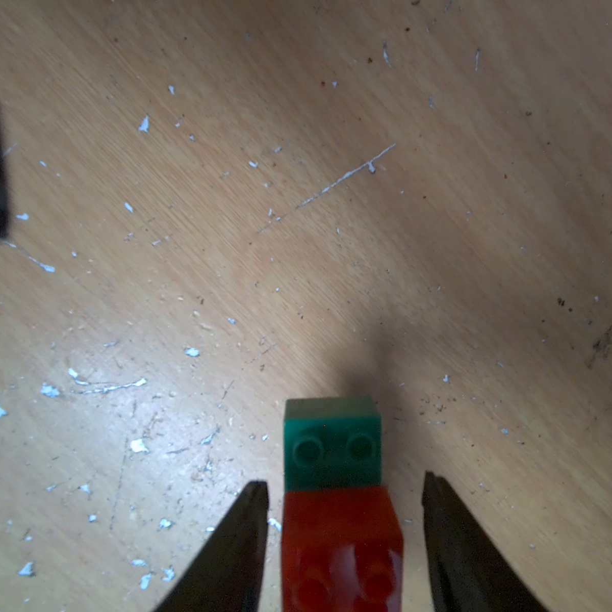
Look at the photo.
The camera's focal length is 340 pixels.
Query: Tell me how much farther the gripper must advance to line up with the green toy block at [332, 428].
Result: About 1.1 cm.
